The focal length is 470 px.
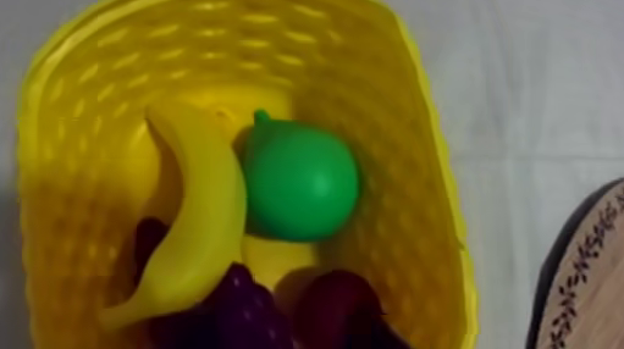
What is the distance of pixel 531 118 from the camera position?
1.172ft

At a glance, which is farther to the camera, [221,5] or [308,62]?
[308,62]

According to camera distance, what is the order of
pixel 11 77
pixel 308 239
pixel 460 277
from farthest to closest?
pixel 11 77 > pixel 308 239 > pixel 460 277

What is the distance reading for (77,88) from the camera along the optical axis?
223 millimetres

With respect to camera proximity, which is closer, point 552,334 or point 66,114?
point 66,114

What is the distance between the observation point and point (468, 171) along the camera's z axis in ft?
1.103

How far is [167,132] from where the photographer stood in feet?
0.908

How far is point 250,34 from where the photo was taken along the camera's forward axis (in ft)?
0.868

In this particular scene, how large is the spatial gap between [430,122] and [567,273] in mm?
191

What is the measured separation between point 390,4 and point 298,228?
21.5 cm

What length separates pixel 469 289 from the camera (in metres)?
0.205

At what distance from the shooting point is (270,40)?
270 mm

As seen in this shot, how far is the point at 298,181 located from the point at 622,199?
286 mm

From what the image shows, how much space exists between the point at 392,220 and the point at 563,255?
17.1 cm

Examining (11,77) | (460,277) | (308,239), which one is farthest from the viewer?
(11,77)

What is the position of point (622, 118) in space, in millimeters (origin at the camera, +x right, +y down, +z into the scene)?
(294, -55, 374)

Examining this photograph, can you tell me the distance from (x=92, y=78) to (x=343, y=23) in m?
0.139

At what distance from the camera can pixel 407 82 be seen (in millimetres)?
234

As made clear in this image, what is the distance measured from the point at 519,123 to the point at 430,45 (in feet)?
0.312

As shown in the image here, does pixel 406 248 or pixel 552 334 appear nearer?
pixel 406 248

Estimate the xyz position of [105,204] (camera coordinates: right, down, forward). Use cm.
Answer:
(-11.5, 1.6, 24.6)

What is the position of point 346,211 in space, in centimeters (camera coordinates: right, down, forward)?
(1.9, 2.1, 26.8)

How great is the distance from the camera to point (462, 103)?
35.1 centimetres
